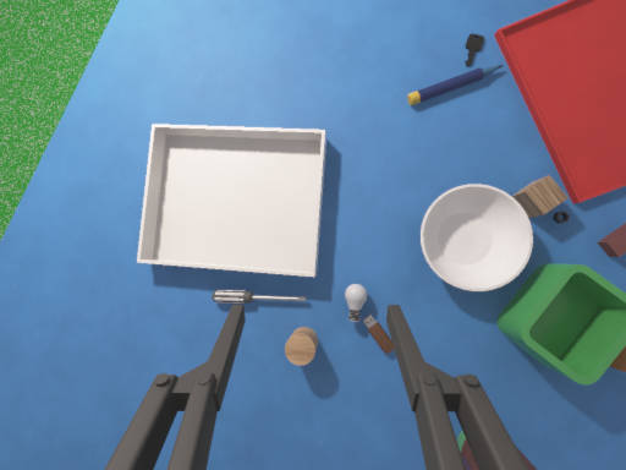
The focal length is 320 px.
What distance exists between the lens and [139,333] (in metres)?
0.41

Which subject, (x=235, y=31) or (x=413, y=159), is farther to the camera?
(x=235, y=31)

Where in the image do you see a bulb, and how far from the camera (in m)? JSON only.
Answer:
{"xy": [355, 300], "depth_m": 0.366}

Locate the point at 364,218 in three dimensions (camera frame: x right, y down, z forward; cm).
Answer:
(6.5, -2.0, 39.6)

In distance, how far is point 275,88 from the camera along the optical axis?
42.1cm

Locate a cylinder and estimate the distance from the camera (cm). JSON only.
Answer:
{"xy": [301, 345], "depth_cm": 35.5}

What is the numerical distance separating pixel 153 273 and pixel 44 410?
230 millimetres

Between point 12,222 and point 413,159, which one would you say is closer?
point 413,159

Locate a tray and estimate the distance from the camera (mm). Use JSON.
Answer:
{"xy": [234, 198], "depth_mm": 412}

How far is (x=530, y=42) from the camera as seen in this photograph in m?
0.39

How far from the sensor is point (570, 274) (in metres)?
0.32

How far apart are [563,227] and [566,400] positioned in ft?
0.64

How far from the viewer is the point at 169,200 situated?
42.1 cm

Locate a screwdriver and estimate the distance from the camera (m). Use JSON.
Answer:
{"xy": [247, 296], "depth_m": 0.389}

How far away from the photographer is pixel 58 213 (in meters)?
0.44

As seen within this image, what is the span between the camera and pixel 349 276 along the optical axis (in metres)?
0.39

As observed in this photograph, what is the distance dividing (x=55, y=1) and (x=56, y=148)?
4.124ft

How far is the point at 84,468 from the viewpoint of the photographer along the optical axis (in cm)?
40.8

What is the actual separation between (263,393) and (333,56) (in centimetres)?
43.6

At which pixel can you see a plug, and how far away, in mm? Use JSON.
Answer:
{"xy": [378, 334], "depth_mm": 376}

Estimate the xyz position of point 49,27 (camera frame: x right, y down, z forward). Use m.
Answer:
(-1.002, -0.788, 1.214)

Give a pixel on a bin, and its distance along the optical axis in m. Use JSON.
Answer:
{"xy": [569, 321], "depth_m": 0.362}
